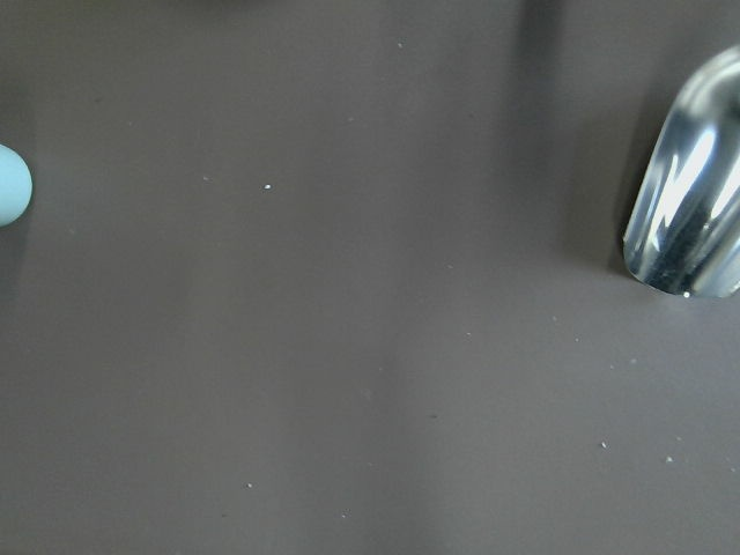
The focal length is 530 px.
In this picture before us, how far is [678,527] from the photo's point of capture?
33.0 centimetres

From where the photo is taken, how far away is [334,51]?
35.2 cm

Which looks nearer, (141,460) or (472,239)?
(472,239)

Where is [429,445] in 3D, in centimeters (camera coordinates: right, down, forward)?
(3.7, 11.0, 34.5)

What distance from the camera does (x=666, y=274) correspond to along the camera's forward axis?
1.056 feet

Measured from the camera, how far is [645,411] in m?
0.33

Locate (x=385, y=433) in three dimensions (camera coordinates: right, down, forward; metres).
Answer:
(0.009, 0.102, 0.348)

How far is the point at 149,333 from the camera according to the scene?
0.36 m

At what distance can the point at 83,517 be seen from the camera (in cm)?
36.9

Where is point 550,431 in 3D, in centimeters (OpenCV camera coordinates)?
(11.3, 9.9, 33.8)

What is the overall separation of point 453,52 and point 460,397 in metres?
0.22

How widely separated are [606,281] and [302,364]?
201mm

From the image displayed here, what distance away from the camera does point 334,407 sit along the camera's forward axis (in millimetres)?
351

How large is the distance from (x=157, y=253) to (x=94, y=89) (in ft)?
0.40

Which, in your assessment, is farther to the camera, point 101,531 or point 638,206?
point 101,531

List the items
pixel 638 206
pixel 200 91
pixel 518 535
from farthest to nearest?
pixel 200 91
pixel 518 535
pixel 638 206

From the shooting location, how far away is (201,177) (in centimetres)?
36.1

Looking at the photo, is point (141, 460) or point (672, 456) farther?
point (141, 460)

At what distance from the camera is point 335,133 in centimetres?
35.2

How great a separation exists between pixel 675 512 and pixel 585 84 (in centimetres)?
27.2

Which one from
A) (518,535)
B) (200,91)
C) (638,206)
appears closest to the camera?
(638,206)

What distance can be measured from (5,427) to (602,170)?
44.0cm

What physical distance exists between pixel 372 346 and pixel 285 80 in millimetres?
186
